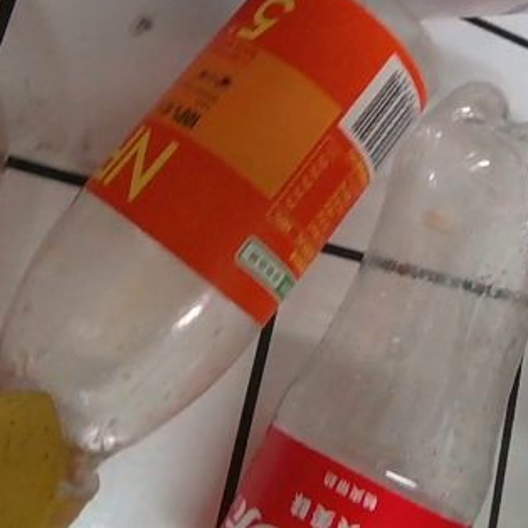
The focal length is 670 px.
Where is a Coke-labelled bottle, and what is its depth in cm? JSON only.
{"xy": [369, 478], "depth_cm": 15.8}
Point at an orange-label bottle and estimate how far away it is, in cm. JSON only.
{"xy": [244, 167], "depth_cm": 15.1}
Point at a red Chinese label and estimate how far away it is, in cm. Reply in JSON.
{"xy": [308, 520], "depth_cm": 15.6}
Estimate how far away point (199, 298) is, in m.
0.148
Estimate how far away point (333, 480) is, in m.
0.158
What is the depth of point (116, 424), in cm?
14.9
